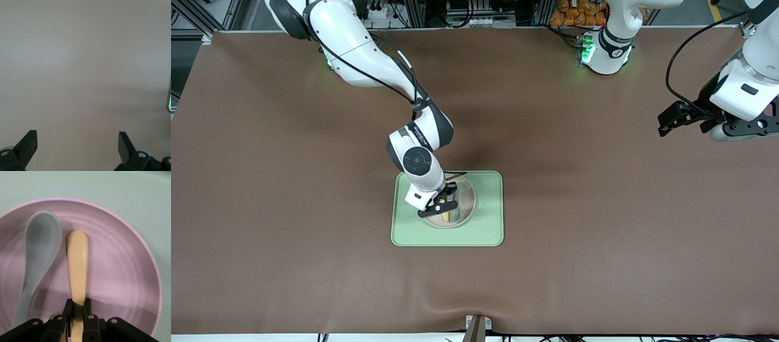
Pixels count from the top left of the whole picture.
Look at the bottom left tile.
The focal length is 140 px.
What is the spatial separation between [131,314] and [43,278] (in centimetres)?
11.1

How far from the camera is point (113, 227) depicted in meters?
0.146

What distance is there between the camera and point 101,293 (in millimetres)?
158

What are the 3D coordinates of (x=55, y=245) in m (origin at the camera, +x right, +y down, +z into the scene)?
(-0.030, -0.011, 0.140)

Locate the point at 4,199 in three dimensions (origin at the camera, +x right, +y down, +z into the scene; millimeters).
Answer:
(-90, -63, 152)

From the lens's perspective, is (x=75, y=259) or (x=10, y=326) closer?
(x=75, y=259)

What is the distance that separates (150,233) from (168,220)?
0.94 inches

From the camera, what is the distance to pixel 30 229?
0.138 m

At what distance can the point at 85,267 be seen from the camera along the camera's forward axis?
0.142m

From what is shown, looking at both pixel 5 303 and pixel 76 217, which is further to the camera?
pixel 5 303

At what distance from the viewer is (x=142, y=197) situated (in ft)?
0.474

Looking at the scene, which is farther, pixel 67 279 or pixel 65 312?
pixel 67 279

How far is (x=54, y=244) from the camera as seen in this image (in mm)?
140

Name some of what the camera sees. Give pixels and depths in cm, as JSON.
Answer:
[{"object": "fork", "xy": [77, 263], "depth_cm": 14.0}]

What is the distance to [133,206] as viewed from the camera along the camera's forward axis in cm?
14.6

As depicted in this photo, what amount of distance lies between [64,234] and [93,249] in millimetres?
34

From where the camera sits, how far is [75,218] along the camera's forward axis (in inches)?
5.62
